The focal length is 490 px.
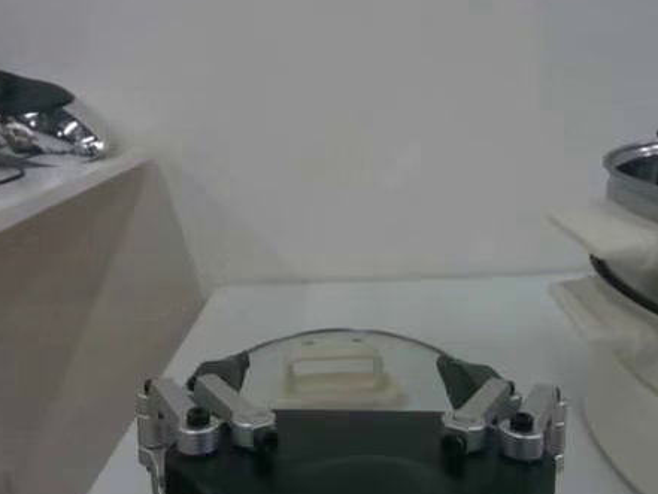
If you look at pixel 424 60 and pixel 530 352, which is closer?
pixel 530 352

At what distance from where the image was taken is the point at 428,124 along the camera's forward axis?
628 millimetres

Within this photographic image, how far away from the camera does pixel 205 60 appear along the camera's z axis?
620 millimetres

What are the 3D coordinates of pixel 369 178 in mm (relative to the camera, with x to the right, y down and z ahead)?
(54, -92, 658)

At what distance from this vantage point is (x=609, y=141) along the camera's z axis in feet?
2.027

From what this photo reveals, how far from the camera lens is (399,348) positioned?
0.531 m

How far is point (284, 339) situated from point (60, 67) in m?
0.461

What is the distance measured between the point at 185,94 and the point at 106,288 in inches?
12.68

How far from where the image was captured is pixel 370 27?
0.592 meters

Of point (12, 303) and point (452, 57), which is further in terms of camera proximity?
point (12, 303)

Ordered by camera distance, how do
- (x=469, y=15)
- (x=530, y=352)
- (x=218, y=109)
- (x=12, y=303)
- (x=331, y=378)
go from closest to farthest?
(x=331, y=378), (x=530, y=352), (x=469, y=15), (x=218, y=109), (x=12, y=303)

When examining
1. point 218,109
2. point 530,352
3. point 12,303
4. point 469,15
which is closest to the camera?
point 530,352

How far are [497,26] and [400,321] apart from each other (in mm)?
371

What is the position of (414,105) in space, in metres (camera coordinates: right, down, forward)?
(0.108, -0.179, 0.621)

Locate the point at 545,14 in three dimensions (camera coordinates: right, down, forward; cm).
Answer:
(25.4, -27.3, 57.2)

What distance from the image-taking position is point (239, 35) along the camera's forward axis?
605mm

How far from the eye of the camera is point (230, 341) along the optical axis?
571mm

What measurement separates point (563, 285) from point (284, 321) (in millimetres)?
340

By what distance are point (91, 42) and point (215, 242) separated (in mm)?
304

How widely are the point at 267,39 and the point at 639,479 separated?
1.884 ft

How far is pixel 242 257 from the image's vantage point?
2.335 feet

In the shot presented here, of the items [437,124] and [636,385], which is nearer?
[636,385]

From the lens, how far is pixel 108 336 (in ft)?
2.543
